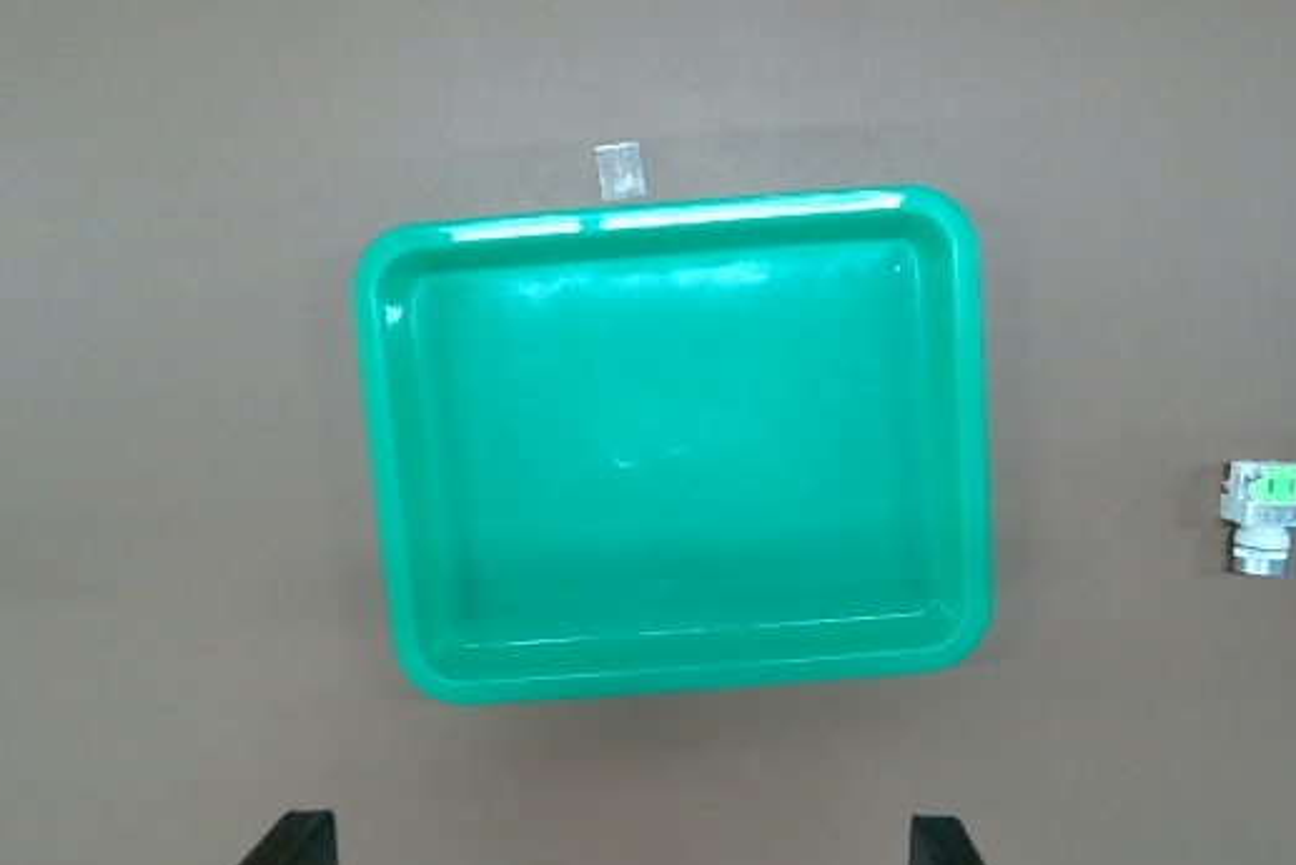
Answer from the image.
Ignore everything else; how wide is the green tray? 12.9 inches.
